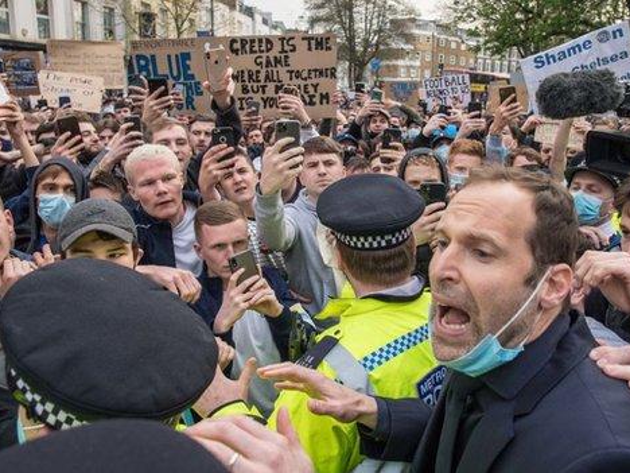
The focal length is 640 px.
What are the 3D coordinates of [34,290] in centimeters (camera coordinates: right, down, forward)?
(-56, 11, 129)

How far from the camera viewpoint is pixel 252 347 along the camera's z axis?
9.34 ft

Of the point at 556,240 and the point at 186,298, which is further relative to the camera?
the point at 186,298

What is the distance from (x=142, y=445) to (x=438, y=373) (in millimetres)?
1637

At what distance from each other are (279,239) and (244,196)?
1071mm

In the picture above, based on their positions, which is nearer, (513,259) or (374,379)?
(513,259)

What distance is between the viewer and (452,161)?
5778mm

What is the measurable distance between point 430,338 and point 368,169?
152 inches

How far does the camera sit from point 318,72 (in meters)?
7.32

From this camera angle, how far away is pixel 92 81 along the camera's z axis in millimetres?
10329

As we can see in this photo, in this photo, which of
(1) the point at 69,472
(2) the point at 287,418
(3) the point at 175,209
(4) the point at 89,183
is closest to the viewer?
(1) the point at 69,472

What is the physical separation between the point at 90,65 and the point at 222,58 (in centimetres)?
816

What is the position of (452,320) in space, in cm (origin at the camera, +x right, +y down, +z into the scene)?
(40, 24, 182)

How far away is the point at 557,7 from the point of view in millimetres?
22675

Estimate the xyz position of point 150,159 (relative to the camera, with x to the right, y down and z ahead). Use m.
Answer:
(-1.03, -0.48, 4.00)

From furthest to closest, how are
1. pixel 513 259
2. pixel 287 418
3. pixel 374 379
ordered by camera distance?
pixel 374 379, pixel 513 259, pixel 287 418

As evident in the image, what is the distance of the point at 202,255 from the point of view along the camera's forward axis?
3584 mm

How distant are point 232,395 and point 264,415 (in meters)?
0.62

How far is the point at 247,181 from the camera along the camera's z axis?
4.76 meters

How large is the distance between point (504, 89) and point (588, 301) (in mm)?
4474

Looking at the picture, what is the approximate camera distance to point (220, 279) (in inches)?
142

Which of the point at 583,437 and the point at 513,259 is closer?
the point at 583,437

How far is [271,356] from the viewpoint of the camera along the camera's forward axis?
9.22 feet
